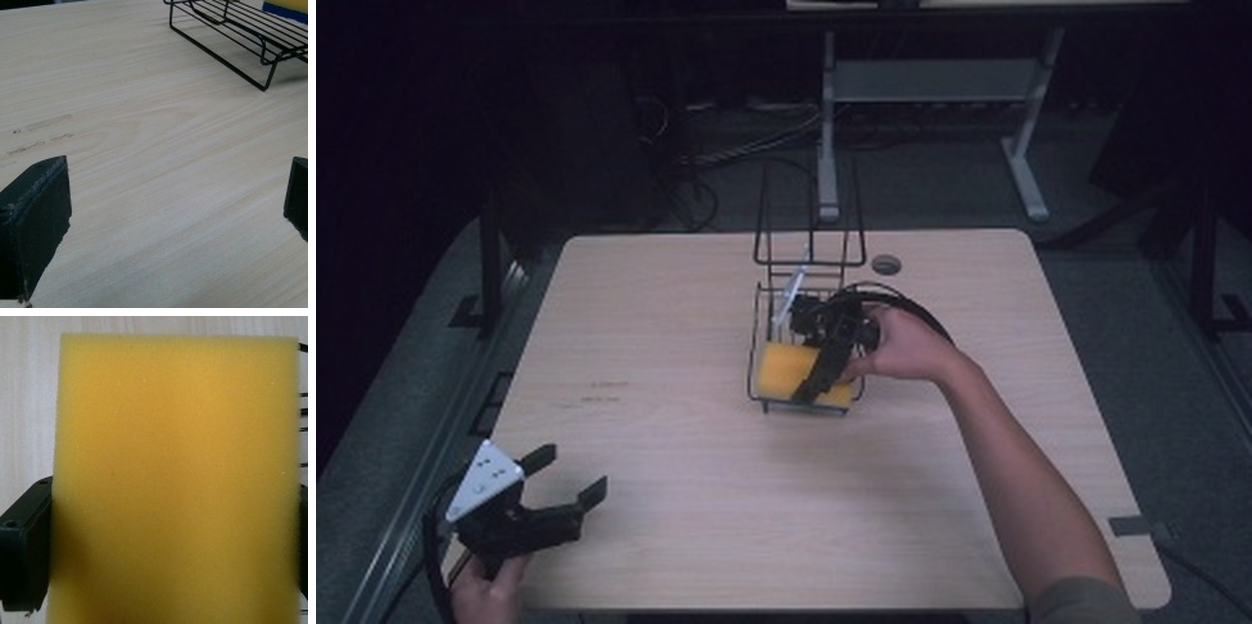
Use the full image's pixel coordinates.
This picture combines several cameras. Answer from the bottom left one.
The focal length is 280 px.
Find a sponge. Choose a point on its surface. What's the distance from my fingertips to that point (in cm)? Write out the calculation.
Where the fingertips would meet: at (160, 485), depth ≈ 11.2 cm
Sponge: at (175, 475), depth ≈ 7.2 cm
Ahead = object depth - fingertip depth = 7.2 - 11.2 = -4.0 cm
Right of the fingertips ≈ 0.1 cm
Down from the fingertips ≈ -0.5 cm
Total distance = √(ahead² + right² + down²) = √((-4.0)² + 0.1² + (-0.5)²) = 4.0 cm
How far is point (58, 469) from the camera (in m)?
0.07
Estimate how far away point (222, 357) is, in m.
0.07
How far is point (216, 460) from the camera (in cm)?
7.2
